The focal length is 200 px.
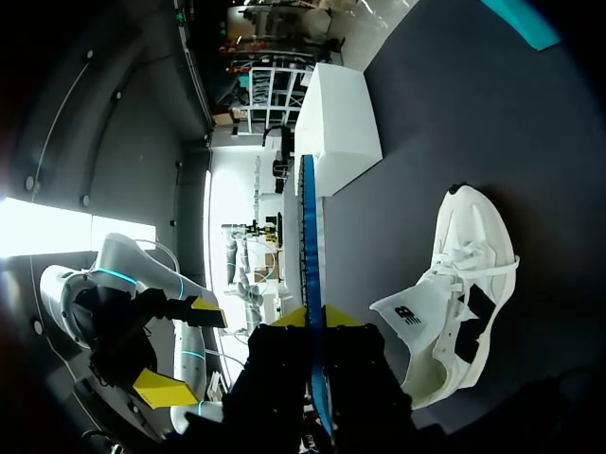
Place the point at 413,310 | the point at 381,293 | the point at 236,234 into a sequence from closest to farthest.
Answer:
the point at 413,310
the point at 381,293
the point at 236,234

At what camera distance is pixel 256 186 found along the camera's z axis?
12.706ft

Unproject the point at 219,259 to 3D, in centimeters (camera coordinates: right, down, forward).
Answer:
(-241.8, 66.6, 446.0)

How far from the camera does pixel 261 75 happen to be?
2.44 m

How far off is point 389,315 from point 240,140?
5.39m

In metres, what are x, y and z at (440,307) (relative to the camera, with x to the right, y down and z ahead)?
(0.118, 0.072, 0.153)

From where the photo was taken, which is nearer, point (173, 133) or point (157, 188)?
point (157, 188)

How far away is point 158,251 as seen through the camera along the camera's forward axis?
323.5cm

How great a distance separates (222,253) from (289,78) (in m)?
4.17

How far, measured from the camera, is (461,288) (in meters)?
0.15

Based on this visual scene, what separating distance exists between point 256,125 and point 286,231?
150.08 inches

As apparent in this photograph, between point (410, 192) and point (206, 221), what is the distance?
498.4cm

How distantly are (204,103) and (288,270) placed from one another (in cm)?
422.5

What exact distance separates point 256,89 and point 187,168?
282.7cm

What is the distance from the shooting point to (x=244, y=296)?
4.687 feet

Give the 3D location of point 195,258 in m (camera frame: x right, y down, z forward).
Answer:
(-3.041, 0.651, 4.281)

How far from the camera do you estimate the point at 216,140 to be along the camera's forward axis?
14.283 feet

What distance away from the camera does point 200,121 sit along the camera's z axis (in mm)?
3563

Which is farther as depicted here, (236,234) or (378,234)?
(236,234)

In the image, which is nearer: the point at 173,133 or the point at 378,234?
the point at 378,234

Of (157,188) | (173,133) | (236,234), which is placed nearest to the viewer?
(236,234)

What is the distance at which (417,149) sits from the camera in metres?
0.30

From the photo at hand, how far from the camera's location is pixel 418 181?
0.31 m
